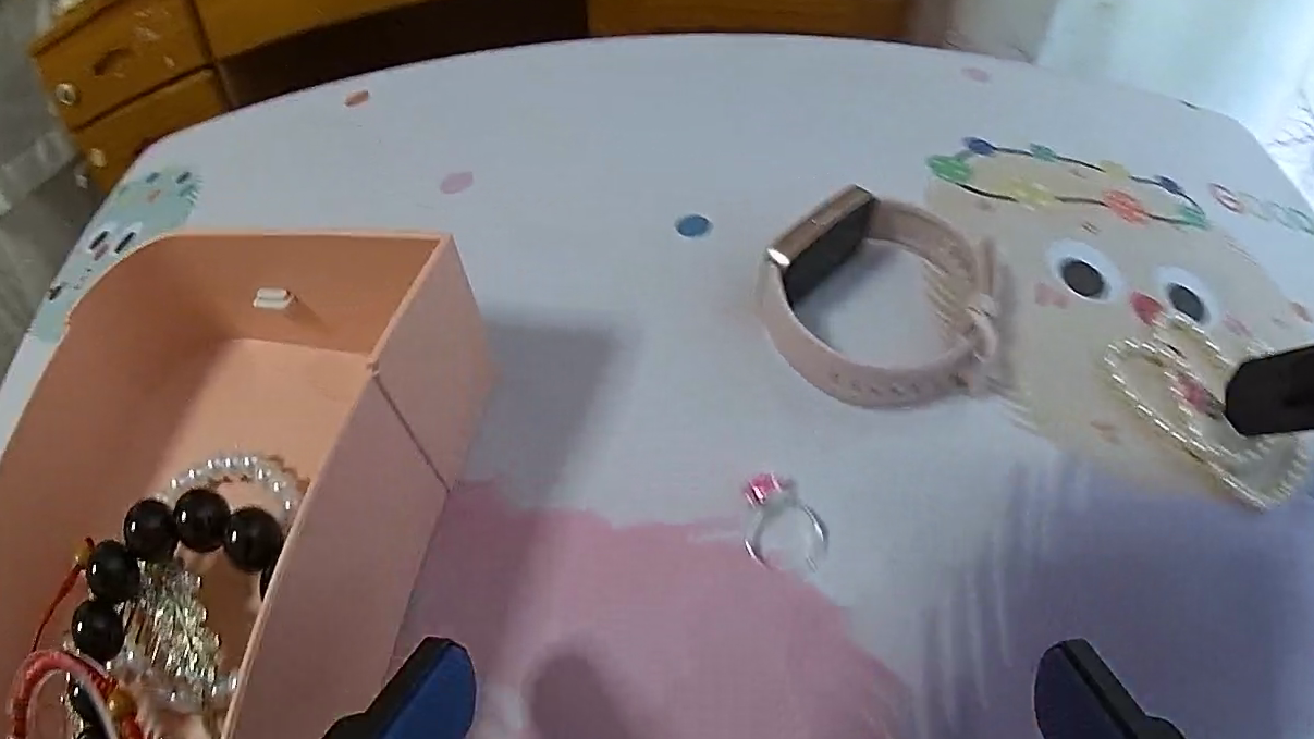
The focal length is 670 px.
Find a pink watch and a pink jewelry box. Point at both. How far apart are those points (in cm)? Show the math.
Pink watch: pixel (857, 217), depth ≈ 17.3 cm
Pink jewelry box: pixel (180, 364), depth ≈ 15.4 cm
Difference across the image ≈ 21.3 cm
Depth difference = 17.3 − 15.4 = 1.9 cm
Straight-line distance = √(difference across the image² + depth difference²) = √(21.3² + 1.9²) = 21.4 cm
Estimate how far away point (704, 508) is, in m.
0.149
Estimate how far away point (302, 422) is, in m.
0.152
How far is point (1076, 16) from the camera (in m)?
0.322
